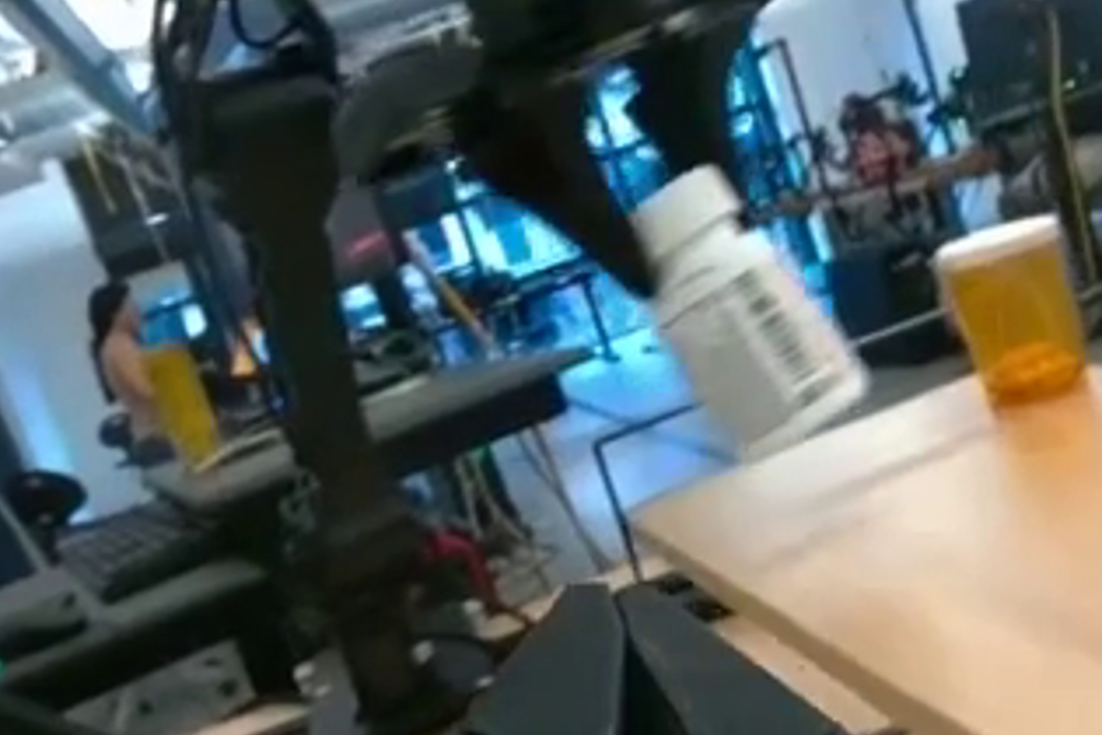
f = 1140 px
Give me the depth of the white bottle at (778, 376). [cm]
37.3 cm

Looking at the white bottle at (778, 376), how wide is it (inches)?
1.9 in

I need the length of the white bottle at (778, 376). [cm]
9.5 cm

